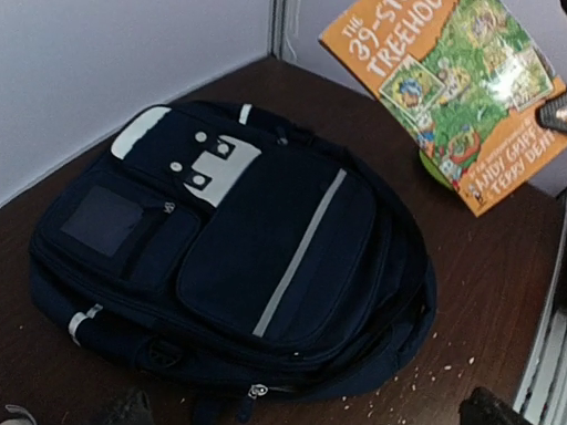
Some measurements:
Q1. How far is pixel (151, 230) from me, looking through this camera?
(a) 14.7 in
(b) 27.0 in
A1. a

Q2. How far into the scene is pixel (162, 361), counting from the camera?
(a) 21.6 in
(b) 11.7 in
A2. b

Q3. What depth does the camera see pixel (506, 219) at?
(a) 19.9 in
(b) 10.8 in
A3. a

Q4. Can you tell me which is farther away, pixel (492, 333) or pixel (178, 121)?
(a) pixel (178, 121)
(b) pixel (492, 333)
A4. a

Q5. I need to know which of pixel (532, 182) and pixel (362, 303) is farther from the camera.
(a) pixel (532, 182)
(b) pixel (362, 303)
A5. a

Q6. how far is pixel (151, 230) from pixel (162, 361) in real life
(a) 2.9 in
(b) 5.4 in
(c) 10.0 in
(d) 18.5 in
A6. b

